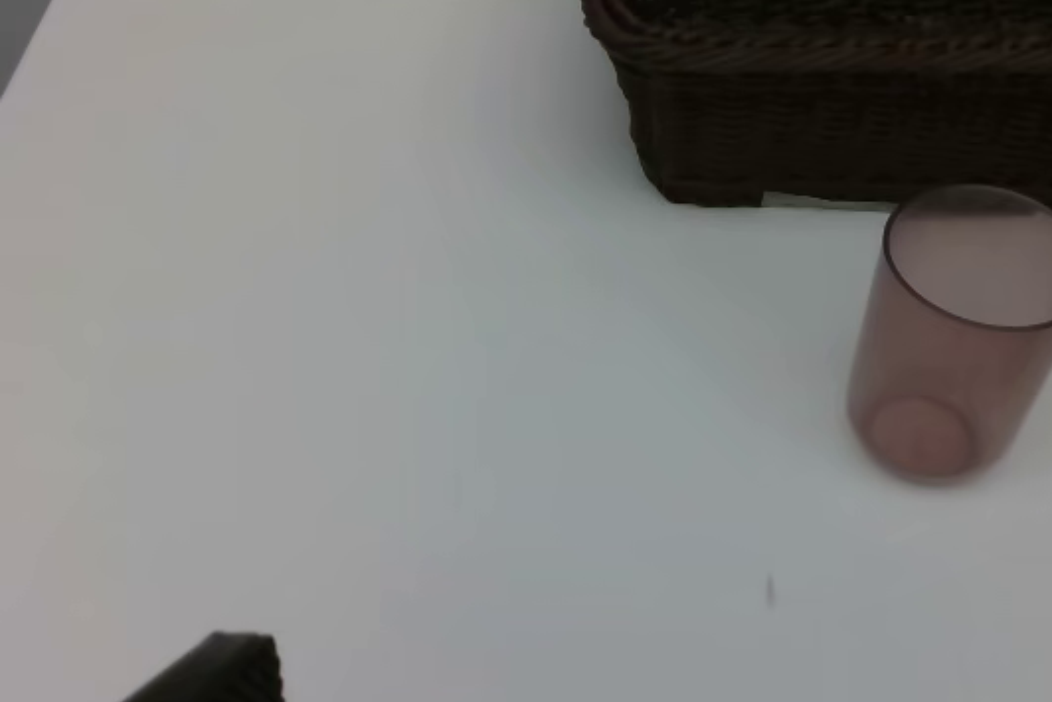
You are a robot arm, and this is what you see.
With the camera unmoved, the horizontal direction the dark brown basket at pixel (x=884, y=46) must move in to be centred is left.
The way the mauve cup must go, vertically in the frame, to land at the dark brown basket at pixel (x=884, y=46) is up.
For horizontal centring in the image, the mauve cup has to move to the left.
